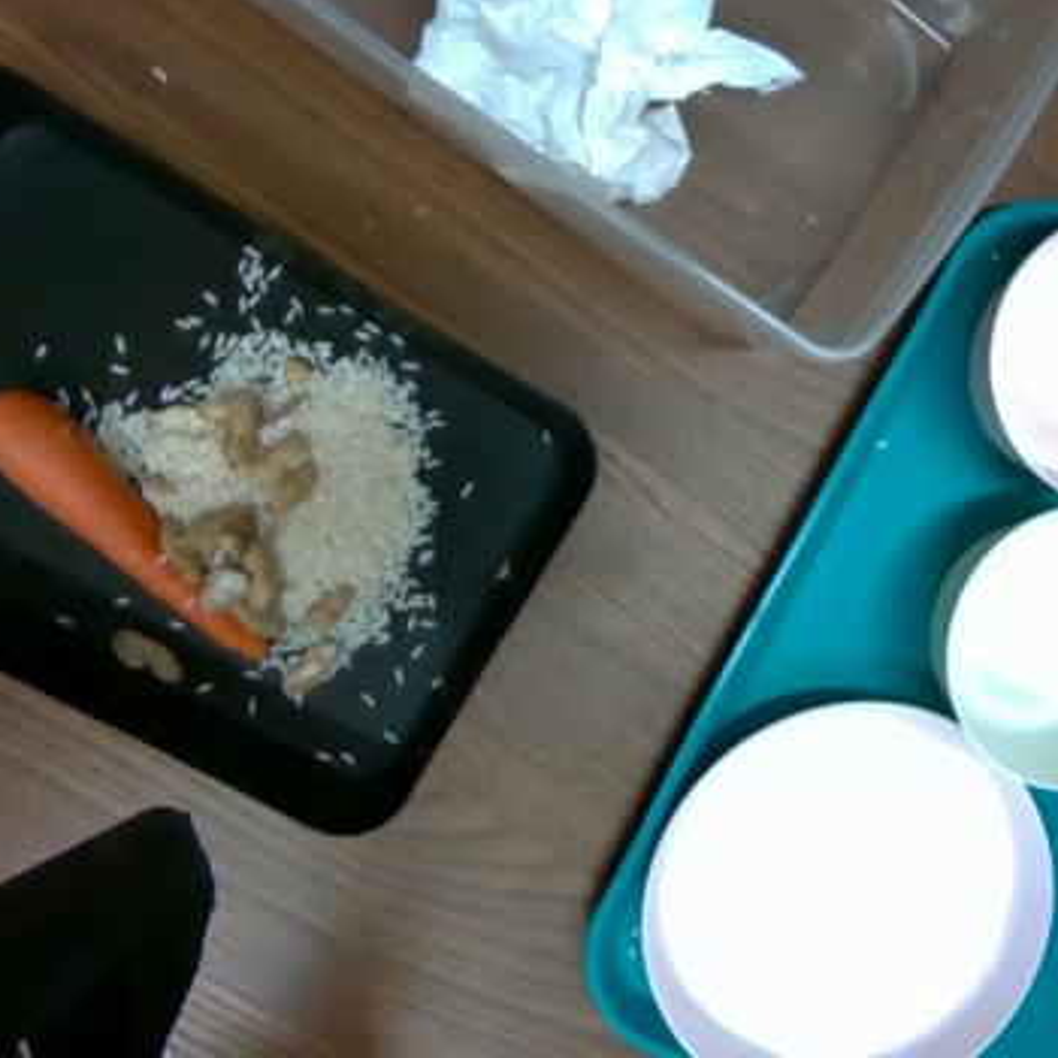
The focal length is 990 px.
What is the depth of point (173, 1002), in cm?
9.0
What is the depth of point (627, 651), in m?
0.426
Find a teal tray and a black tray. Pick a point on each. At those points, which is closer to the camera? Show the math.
Teal tray: at (926, 488), depth ≈ 44.0 cm
Black tray: at (19, 240), depth ≈ 37.0 cm
Compare the depths: 37.0 < 44.0
Closer: black tray
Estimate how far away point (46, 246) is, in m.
0.372
